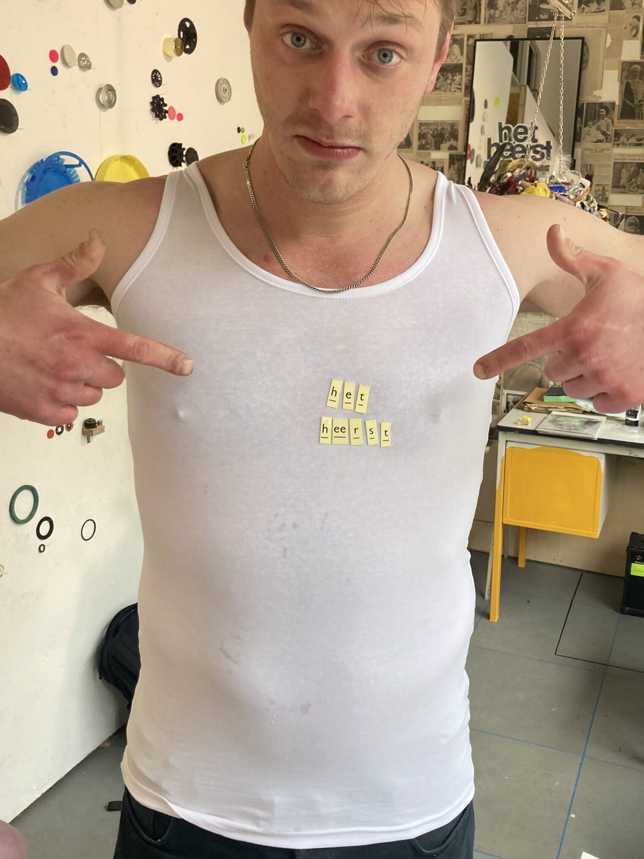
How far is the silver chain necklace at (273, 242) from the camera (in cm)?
82.1
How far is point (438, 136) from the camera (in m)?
3.847
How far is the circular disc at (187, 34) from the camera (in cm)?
261.5
